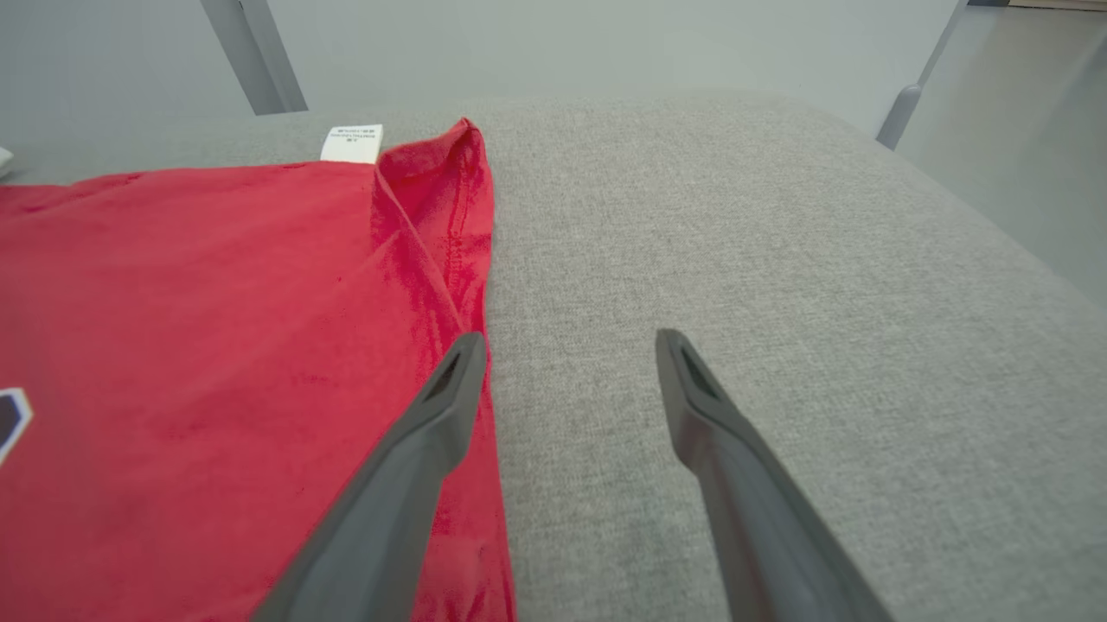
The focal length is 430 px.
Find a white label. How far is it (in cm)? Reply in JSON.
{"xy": [351, 143], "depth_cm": 21.9}
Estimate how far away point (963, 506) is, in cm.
10.9
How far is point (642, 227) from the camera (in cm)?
19.0
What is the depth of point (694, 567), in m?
0.100
